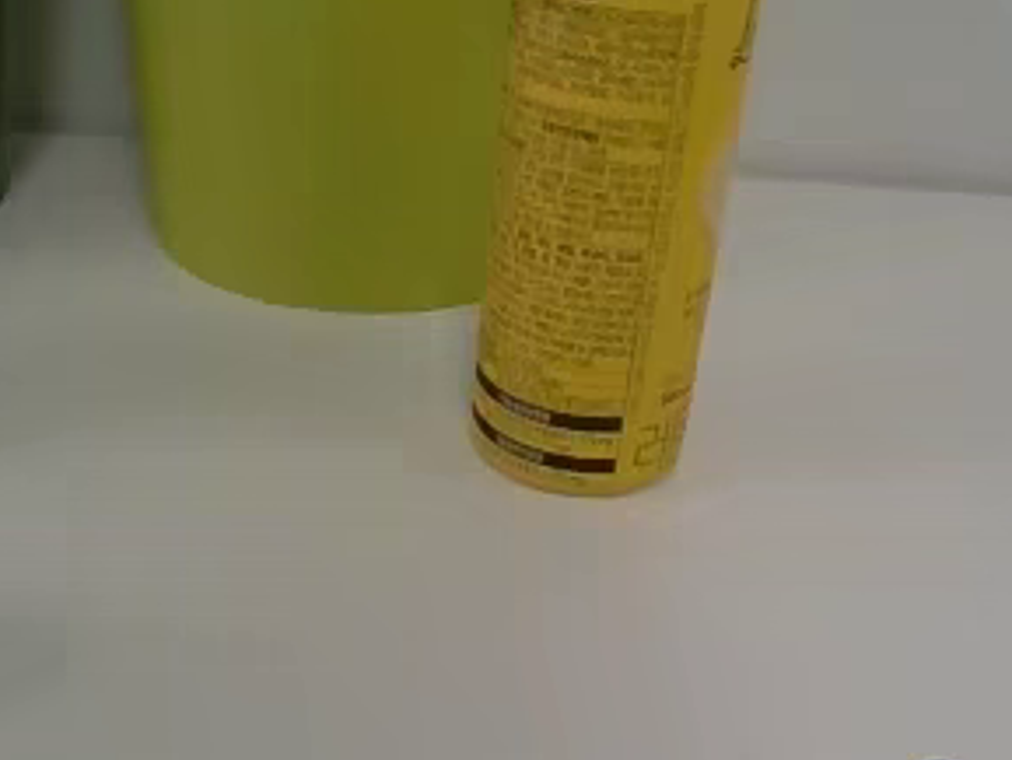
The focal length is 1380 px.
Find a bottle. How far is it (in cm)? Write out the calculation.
Location: (635, 1)
Opposite edges: (510, 76), (740, 98)
Span in the image = √((740 - 510)² + (98 - 76)²) = 231 px
Real span ≈ 5.8 cm
Distance from the camera = focal length · real span / span in the image = 1380 · 5.8 / 231 = 34.6 cm
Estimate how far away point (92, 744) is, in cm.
29.3
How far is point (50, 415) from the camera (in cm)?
41.0
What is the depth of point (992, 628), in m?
0.35
